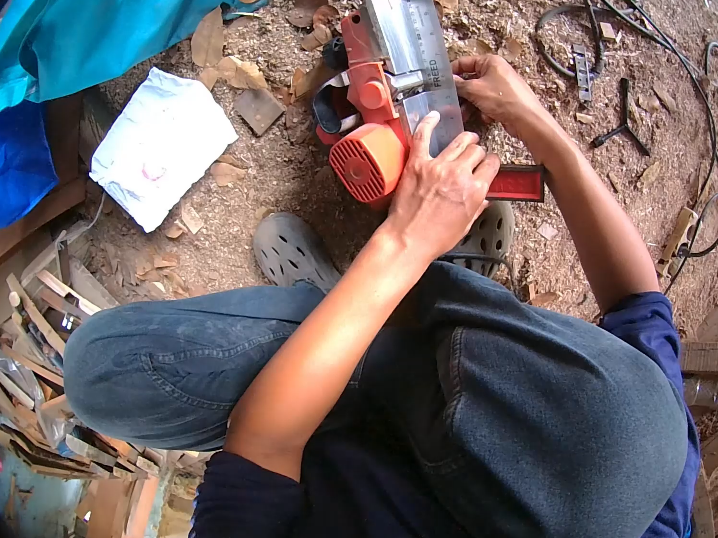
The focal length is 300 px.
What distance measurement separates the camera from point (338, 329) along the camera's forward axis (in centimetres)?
25.6

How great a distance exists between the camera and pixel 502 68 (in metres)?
0.24

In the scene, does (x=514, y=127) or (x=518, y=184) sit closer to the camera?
(x=514, y=127)

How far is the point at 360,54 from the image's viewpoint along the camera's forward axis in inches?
9.20

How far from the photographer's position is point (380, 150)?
26.4 cm

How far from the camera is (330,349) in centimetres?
25.2

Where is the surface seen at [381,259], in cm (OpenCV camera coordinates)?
(2.0, -0.8, 26.6)

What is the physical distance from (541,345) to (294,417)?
8.23 inches

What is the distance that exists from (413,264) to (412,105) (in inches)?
6.33

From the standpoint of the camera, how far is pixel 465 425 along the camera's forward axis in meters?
0.12

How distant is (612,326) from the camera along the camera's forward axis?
207mm

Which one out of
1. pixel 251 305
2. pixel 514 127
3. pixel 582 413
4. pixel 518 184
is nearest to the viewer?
pixel 582 413

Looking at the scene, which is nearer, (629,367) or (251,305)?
(629,367)

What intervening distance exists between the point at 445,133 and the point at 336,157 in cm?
12.9

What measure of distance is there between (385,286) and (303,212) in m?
0.25

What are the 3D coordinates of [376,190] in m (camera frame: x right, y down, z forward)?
(0.017, -0.076, 0.280)

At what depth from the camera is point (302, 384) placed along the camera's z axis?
9.53 inches

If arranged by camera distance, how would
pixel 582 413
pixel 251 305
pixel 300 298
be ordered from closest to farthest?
pixel 582 413 < pixel 251 305 < pixel 300 298

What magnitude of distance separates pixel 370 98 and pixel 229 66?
0.23 m

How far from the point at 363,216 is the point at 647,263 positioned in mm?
392

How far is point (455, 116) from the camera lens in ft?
0.92

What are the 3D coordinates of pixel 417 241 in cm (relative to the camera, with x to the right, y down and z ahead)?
(5.3, -2.5, 26.8)

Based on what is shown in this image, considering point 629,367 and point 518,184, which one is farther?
point 518,184
